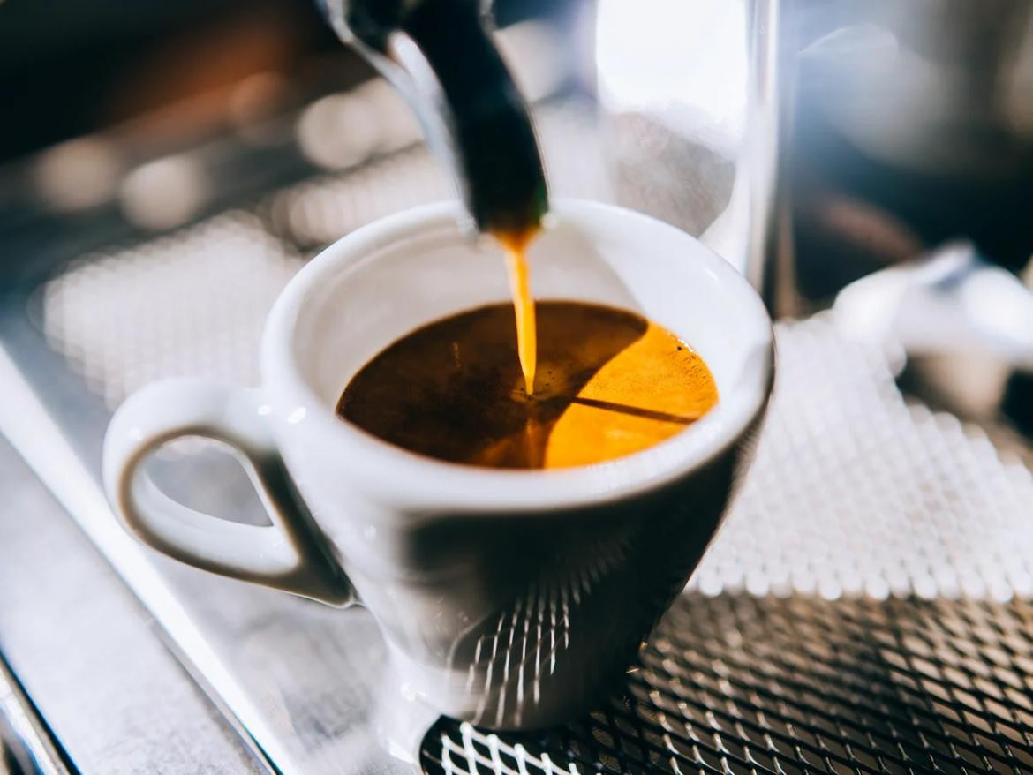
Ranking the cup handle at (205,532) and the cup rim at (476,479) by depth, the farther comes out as the cup handle.
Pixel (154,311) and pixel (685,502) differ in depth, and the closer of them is pixel (685,502).
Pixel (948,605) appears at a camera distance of 21.2 cm.
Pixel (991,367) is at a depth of 25.3 cm.
